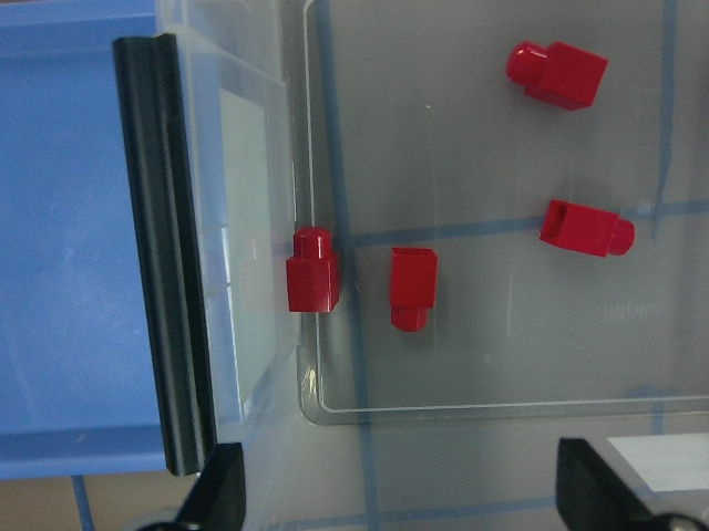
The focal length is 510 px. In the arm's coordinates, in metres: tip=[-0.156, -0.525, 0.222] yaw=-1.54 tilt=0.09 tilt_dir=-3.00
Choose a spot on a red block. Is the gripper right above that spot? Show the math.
Red block: pixel (559, 74)
Going straight down, the gripper lands at: (370, 282)
Gap right in the picture ≈ 0.123 m
Gap up in the picture ≈ 0.145 m
Picture right, in the arm's axes = (cos(yaw), sin(yaw)) = (cos(-1.54), sin(-1.54)) = (0.031, -1.000)
Picture up, in the arm's axes = (-sin(yaw), cos(yaw)) = (1.000, 0.031)
Move = gap right · picture right + gap up · picture up = 0.123 · (0.031, -1.000) + 0.145 · (1.000, 0.031) = (0.149, -0.119) m
Target = tip + move = (-0.156, -0.525) + (0.149, -0.119) = (-0.007, -0.644) m
Distance to move = √(0.149² + (-0.119)²) = 0.191 m
Lined up (within 0.02 m)? 0.191 ≥ 0.02, so no
